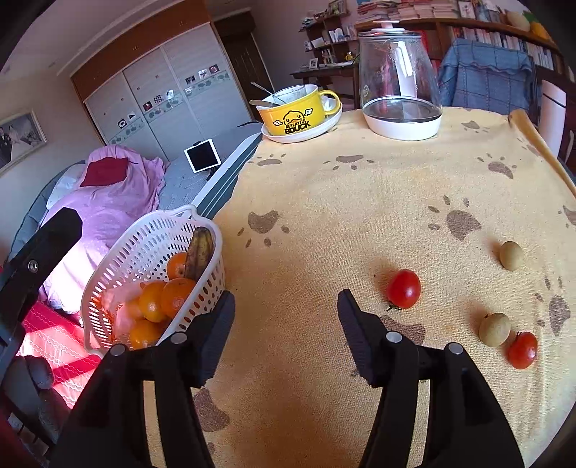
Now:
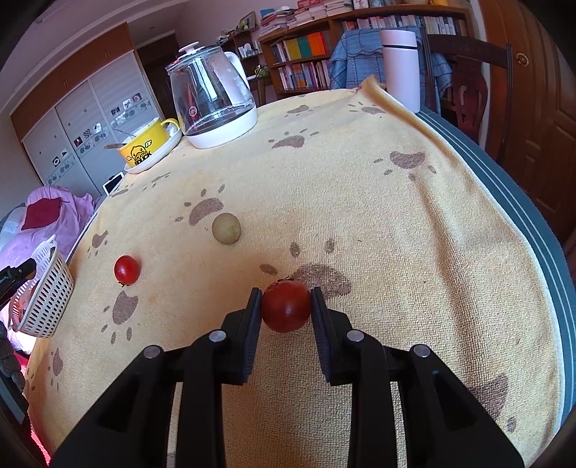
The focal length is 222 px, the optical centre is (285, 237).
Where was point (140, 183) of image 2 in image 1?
[307, 157]
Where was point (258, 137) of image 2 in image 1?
[461, 149]
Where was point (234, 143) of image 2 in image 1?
[437, 146]
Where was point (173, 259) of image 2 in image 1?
[458, 279]
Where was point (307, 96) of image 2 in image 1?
[472, 112]
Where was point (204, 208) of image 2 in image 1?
[461, 221]
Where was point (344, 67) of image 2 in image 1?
[454, 74]
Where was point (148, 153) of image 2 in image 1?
[306, 123]
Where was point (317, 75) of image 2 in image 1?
hidden
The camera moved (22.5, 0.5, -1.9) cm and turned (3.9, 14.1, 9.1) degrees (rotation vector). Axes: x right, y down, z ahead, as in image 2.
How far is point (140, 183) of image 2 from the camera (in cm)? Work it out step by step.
Match in image 1: (307, 157)
Lens distortion: too large to triangulate
Depth by eye ≈ 37.5 cm
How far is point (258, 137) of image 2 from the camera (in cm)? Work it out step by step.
Match in image 1: (461, 149)
Lens distortion: too large to triangulate
Depth by eye ≈ 33.1 cm
